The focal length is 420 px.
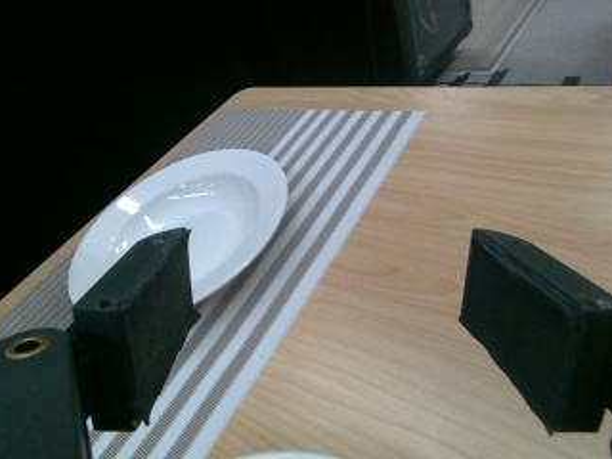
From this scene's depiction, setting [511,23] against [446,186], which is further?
[511,23]

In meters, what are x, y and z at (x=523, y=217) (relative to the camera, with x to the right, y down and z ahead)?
(0.153, -0.009, 0.298)

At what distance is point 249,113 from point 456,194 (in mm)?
325

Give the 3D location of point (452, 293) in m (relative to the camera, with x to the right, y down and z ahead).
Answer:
(0.094, 0.041, 0.272)

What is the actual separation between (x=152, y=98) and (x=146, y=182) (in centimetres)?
81.9

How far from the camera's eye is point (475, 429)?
0.213 meters

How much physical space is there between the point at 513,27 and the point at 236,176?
6.252 ft

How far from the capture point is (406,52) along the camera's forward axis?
55.80 inches

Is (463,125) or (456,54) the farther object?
(456,54)

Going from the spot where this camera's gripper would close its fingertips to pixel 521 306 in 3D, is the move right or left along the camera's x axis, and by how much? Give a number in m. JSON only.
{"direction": "right", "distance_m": 0.034}

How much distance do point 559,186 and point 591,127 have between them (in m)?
0.076

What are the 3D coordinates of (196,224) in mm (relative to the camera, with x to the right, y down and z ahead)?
(-108, -5, 405)

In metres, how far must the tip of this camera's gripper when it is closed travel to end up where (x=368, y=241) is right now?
0.219

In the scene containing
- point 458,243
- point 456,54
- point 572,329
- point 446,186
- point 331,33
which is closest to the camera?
point 572,329

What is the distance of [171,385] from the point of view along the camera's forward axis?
0.944 feet

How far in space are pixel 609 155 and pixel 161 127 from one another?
1098 mm

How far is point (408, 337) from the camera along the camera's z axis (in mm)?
260

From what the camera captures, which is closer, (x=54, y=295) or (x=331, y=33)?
(x=54, y=295)

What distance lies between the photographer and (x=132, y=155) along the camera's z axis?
3.685 feet

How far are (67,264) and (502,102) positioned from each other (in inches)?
18.64

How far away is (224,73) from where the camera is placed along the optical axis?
4.373ft

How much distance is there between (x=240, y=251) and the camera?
0.327 metres

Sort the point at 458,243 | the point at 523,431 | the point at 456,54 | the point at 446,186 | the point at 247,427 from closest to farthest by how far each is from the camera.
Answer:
the point at 523,431
the point at 247,427
the point at 458,243
the point at 446,186
the point at 456,54

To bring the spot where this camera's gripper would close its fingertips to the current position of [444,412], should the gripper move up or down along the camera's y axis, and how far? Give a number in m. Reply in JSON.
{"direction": "down", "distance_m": 0.091}

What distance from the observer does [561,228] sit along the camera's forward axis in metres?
0.281

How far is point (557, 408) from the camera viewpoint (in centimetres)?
7.0

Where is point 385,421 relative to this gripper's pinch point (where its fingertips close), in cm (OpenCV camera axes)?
(3.8, 9.9, 11.5)
